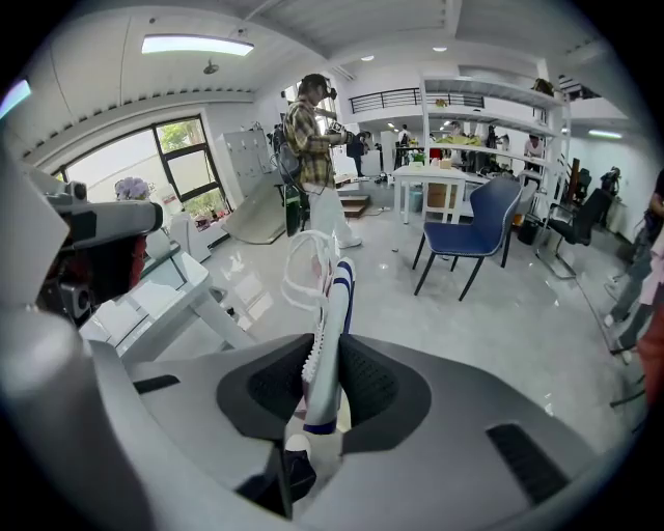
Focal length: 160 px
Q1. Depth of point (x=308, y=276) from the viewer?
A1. 1.48 m

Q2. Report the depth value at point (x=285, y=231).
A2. 2.53 m

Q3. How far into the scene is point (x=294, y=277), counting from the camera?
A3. 1.49 m

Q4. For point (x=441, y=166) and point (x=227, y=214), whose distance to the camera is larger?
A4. Point (x=227, y=214)

